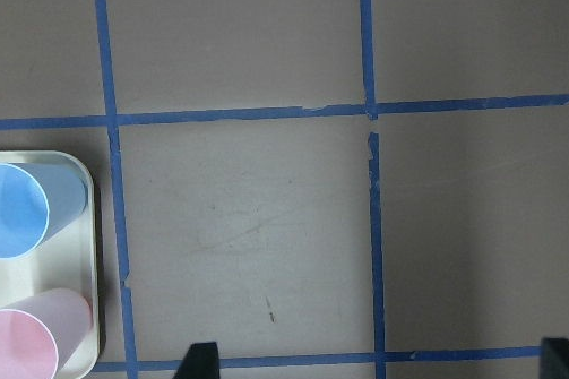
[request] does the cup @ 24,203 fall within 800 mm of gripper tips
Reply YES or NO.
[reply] YES
